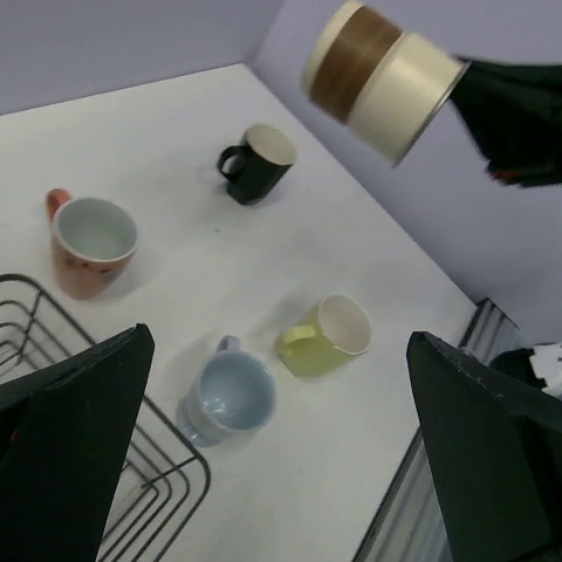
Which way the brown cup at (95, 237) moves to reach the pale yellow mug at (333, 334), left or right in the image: right.
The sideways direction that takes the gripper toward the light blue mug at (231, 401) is left.
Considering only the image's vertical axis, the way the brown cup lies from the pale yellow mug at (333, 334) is up.
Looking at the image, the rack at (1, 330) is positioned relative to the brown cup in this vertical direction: down.
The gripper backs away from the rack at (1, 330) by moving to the right.
